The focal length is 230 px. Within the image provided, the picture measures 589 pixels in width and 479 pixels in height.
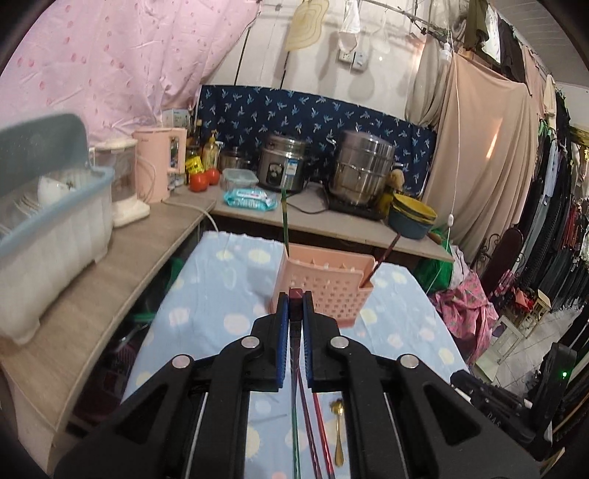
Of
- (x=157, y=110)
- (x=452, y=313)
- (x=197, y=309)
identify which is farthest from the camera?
(x=452, y=313)

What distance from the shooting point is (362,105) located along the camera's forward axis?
1176 millimetres

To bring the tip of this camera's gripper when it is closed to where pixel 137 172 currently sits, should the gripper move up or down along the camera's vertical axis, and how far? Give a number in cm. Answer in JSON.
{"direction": "up", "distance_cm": 24.2}

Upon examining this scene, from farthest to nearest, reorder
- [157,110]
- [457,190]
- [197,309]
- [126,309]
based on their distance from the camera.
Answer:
[457,190] → [157,110] → [197,309] → [126,309]

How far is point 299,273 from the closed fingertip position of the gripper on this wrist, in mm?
236

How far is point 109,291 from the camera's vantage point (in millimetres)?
302

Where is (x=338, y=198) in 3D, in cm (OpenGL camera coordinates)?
(19.8, 18.8, -101.8)

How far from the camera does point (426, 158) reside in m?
1.13

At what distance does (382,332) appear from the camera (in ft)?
1.46

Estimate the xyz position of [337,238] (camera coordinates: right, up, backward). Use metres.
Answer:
(0.167, 0.002, -0.877)

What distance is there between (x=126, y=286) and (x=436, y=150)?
4.899ft

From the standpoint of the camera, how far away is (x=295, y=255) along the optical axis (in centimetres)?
41.3

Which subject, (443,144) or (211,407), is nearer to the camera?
(211,407)

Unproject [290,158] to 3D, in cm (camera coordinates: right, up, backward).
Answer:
(-2.2, 36.1, -97.4)

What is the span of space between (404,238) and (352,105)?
0.77 metres

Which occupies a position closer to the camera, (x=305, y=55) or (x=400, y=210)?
(x=400, y=210)

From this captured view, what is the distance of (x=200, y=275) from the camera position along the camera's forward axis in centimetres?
47.1

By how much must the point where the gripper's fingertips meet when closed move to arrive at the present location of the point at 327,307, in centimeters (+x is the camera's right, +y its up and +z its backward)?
(6.0, -9.4, -27.8)

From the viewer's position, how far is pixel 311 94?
1.06 metres

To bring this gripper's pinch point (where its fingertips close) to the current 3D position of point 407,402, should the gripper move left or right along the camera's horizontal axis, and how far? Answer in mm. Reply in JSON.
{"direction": "right", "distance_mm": 33}

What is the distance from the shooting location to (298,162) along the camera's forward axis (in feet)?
3.27

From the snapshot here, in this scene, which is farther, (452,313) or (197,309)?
(452,313)

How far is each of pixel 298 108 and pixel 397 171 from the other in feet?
2.06

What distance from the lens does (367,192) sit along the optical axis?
3.177 ft

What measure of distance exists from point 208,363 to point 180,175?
3.194ft

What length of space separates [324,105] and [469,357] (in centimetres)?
155.8

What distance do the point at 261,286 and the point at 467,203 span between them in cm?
140.5
